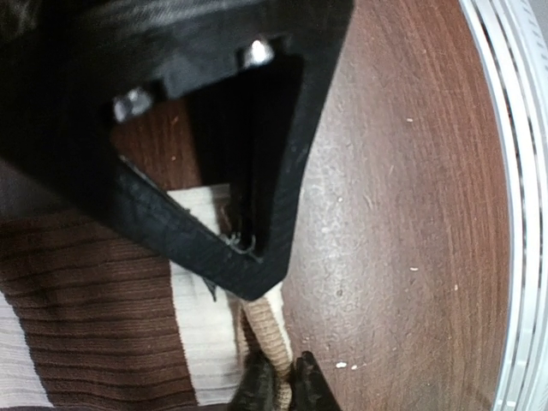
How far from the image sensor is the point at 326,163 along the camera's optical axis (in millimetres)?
103

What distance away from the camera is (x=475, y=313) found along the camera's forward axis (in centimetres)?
13.1

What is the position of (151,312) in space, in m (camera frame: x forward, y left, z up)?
(0.088, 0.044, -0.033)

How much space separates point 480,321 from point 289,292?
4.82 inches

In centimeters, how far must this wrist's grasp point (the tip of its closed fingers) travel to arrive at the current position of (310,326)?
1.8

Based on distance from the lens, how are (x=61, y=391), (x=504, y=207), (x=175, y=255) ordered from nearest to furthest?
(x=175, y=255), (x=61, y=391), (x=504, y=207)

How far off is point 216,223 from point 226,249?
3.0 cm

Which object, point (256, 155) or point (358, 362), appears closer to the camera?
point (256, 155)

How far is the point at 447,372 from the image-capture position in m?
0.13

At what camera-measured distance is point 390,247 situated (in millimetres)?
112

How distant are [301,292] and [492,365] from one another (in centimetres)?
16.1

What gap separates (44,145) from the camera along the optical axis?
0.083 ft

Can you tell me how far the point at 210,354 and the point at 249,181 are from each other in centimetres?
6.4

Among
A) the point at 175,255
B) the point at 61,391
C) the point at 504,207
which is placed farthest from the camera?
the point at 504,207

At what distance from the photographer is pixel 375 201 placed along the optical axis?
10.9cm

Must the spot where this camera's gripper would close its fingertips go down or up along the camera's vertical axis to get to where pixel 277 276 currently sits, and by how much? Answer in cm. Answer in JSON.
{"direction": "up", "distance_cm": 3.5}

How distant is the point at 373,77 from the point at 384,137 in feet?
0.09

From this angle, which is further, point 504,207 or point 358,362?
point 504,207

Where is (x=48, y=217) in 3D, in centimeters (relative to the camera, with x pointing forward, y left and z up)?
(7.7, 8.0, -0.1)

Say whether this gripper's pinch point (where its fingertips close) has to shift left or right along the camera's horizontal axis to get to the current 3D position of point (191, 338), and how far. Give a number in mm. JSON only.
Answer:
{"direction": "left", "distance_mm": 33}

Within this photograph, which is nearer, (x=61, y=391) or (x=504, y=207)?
(x=61, y=391)

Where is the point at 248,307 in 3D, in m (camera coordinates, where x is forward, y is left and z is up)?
(0.085, 0.010, -0.029)

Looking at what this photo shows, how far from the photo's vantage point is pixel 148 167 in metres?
0.09

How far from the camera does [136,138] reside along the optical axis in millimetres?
85

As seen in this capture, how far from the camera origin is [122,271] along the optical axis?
0.09 m

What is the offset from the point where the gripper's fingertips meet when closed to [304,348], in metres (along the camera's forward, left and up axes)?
(0.010, -0.008, 0.001)

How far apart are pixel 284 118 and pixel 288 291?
0.211ft
